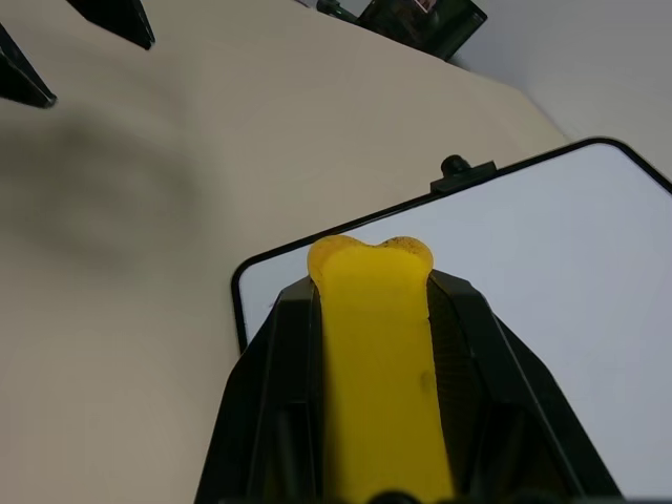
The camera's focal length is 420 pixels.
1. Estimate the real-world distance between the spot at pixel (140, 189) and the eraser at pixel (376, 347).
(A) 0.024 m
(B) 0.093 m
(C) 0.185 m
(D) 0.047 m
(C) 0.185 m
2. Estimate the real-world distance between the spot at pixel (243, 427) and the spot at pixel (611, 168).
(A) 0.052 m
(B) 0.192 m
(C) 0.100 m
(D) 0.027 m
(B) 0.192 m
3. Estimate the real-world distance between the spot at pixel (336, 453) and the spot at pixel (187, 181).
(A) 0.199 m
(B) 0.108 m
(A) 0.199 m
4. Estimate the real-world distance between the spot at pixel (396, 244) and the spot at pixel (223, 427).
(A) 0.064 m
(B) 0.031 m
(A) 0.064 m
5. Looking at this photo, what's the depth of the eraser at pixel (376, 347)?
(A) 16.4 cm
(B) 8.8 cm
(B) 8.8 cm
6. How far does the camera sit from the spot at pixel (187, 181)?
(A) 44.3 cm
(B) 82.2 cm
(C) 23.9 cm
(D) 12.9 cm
(C) 23.9 cm
